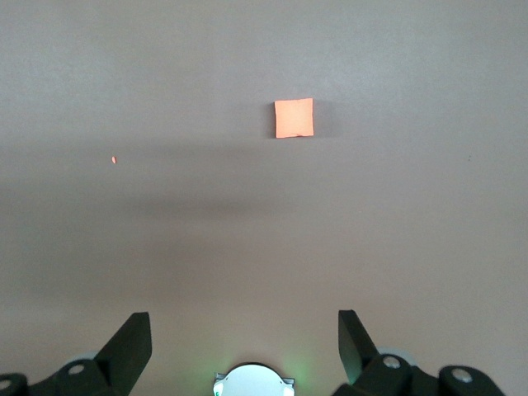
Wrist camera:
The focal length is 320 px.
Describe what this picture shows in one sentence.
A small, square, light orange object and a tiny orange speck lie on a plain grey surface, with two black gripper fingers and a white rounded part at the bottom edge.
Is the orange block located at (294, 118) right of the gripper or left of it?
Right
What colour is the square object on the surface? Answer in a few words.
Light orange
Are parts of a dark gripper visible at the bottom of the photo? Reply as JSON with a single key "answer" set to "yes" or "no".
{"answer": "yes"}
